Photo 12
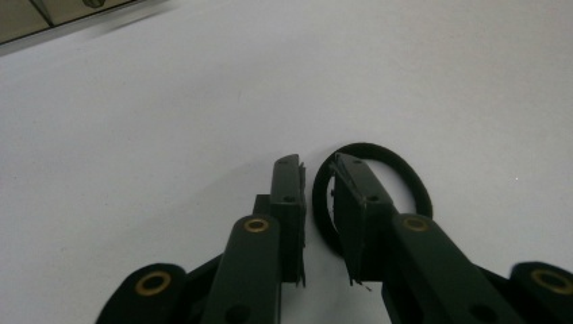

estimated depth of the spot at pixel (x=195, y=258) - 10.5 cm
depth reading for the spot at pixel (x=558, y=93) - 14.8 cm
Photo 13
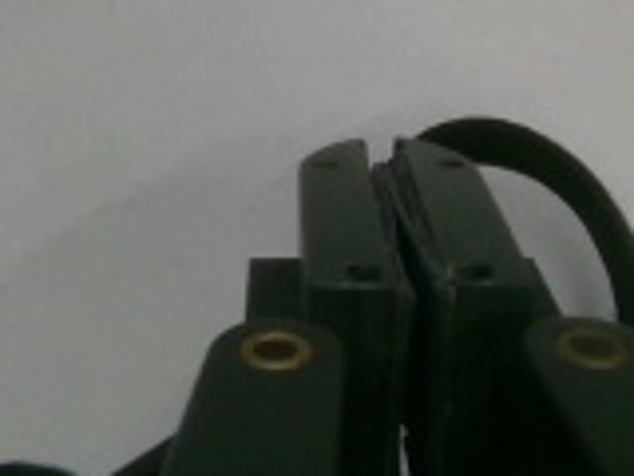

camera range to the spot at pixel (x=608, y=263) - 12.5 cm
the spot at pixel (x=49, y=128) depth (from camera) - 13.4 cm
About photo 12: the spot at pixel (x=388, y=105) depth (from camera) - 13.8 cm
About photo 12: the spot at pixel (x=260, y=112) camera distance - 13.2 cm
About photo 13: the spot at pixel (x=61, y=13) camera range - 14.1 cm
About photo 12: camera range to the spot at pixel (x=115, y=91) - 13.2 cm
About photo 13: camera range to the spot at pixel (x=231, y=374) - 7.0 cm
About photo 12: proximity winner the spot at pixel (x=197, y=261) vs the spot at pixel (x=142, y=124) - The spot at pixel (x=197, y=261)
